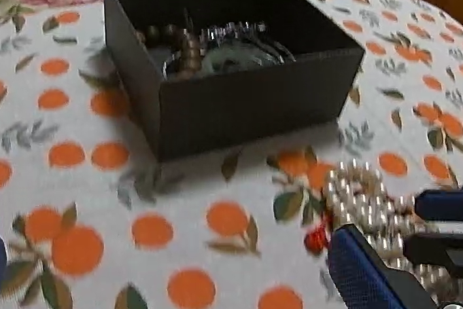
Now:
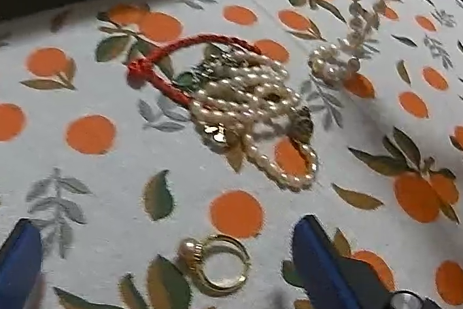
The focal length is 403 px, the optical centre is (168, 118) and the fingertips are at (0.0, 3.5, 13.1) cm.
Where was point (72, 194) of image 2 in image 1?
out of view
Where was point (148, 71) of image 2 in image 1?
[323, 235]
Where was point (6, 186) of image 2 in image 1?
out of view
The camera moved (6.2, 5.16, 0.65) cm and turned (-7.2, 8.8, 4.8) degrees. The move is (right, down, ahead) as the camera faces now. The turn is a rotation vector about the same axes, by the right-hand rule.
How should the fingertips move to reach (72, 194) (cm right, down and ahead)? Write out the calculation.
Same point in image 1: out of view, so can't triangulate
Estimated depth ≈ 14.7 cm
Right of the camera = (x − centre x) × depth ÷ focal length = (72 − 168) × 14.7 ÷ 403 = -3.5 cm
Down from the camera = (y − centre y) × depth ÷ focal length = (194 − 118) × 14.7 ÷ 403 = 2.8 cm
Offset = (right, down, depth) − fingertips = (-3.5, 2.8, 14.7) − (0.0, 3.5, 13.1) = (-3.5, -0.7, 1.6) cm
If I closed now, would that point be between the fingertips? no
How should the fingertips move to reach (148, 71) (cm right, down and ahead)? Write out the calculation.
Same point in image 1: (323, 235)
Lens distortion: too large to triangulate
Estimated depth ≈ 19.0 cm
Right of the camera = (x − centre x) × depth ÷ focal length = (148 − 168) × 19.0 ÷ 403 = -0.9 cm
Down from the camera = (y − centre y) × depth ÷ focal length = (71 − 118) × 19.0 ÷ 403 = -2.2 cm
Offset = (right, down, depth) − fingertips = (-0.9, -2.2, 19.0) − (0.0, 3.5, 13.1) = (-0.9, -5.7, 5.9) cm
If I closed now, would that point be between the fingertips? no
